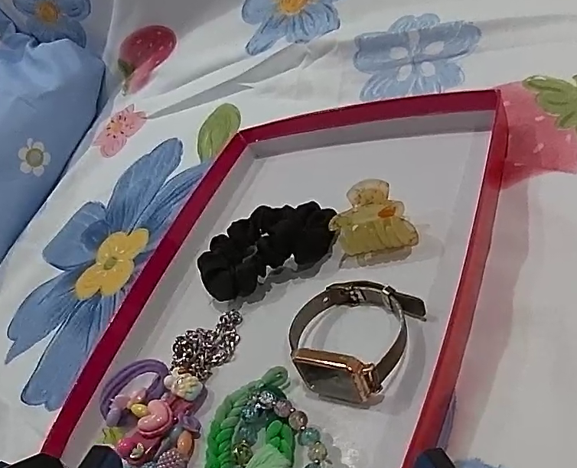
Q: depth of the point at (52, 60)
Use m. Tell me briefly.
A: Looks like 0.599 m.
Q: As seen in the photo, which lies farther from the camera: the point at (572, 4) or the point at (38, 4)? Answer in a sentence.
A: It would be the point at (38, 4).
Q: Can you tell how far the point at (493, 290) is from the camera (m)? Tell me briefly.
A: Roughly 0.193 m from the viewpoint.
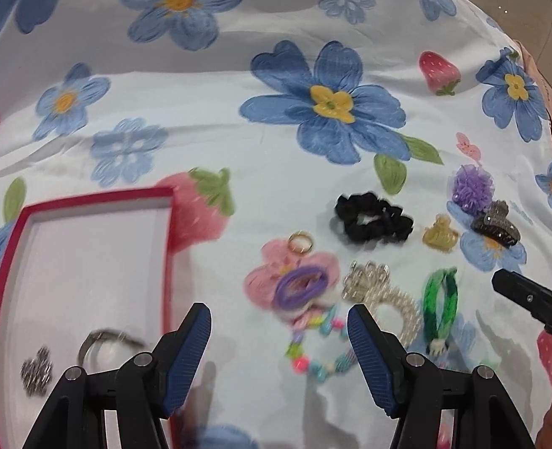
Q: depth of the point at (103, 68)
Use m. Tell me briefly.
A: Looks like 0.280 m.
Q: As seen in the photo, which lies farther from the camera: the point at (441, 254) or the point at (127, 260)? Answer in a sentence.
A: It would be the point at (441, 254).
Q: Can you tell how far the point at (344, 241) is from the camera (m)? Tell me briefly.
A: Roughly 0.242 m from the viewpoint.
